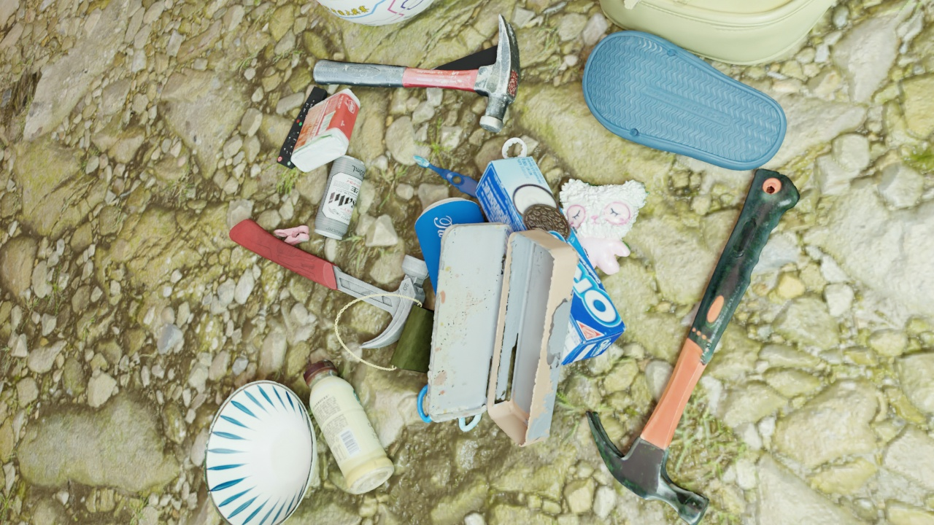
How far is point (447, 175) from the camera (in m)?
0.816
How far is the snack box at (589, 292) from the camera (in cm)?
69.7
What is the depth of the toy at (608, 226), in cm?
70.5
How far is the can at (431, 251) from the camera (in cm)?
75.1
